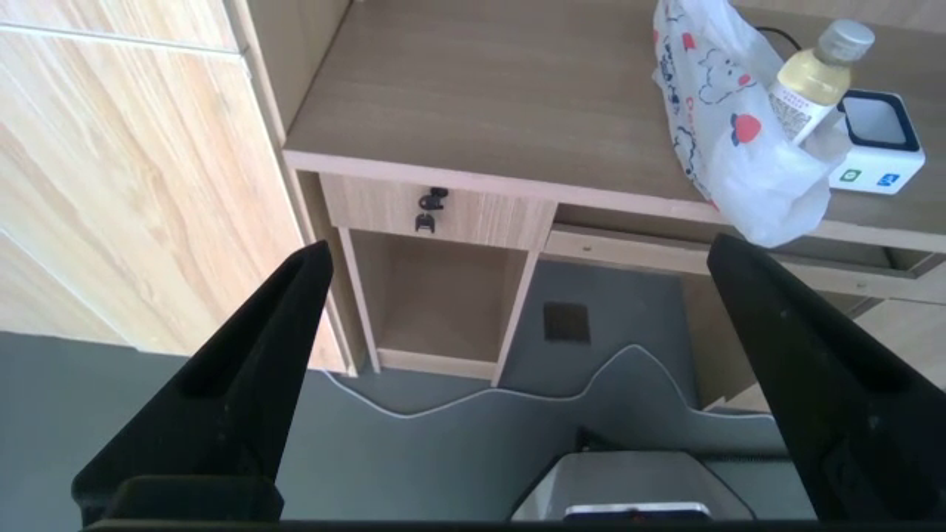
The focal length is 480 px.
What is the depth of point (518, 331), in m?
1.163
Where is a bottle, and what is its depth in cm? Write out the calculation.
Position in the image: (809, 87)
Opposite edges: (796, 53), (841, 96)
Apparent size = √((841 − 796)² + (96 − 53)²) = 62 px
Actual size ≈ 5.8 cm
Distance from the camera = focal length × actual size ÷ apparent size = 480 × 5.8 ÷ 62 = 44.9 cm
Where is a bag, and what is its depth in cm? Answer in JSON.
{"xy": [760, 178], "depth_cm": 43.3}
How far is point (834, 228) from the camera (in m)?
0.537
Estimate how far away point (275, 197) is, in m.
0.566
